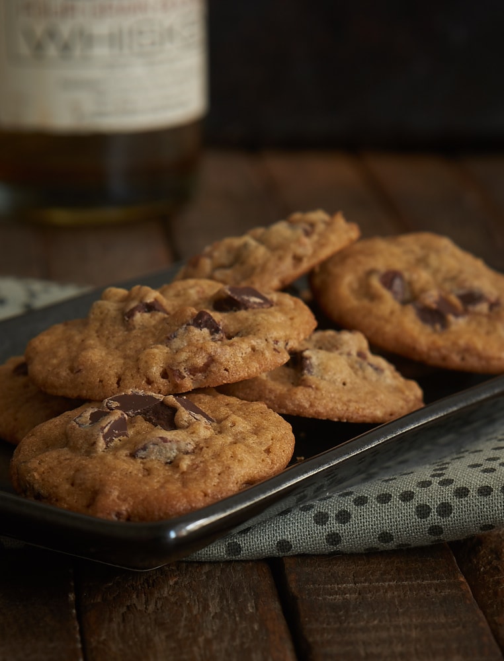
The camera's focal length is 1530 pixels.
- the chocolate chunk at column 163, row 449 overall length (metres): 0.015
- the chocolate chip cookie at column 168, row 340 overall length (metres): 0.076
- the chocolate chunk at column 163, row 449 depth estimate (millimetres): 367
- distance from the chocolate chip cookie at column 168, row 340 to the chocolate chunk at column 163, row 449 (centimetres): 3.9
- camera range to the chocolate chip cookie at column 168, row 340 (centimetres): 39.6
